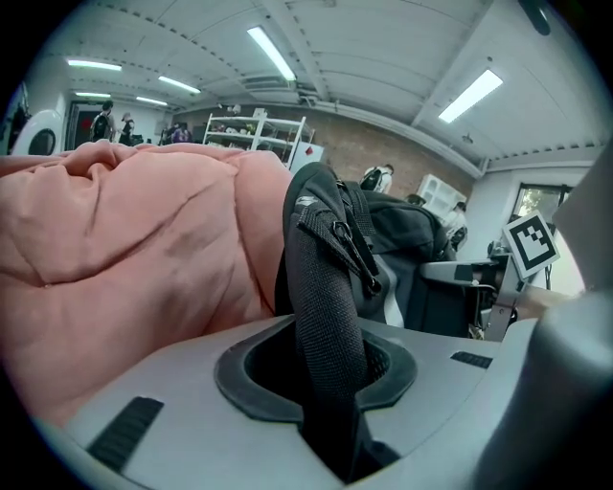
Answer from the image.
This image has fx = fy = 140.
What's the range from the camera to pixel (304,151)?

About 2519 mm.

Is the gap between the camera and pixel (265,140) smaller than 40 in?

No

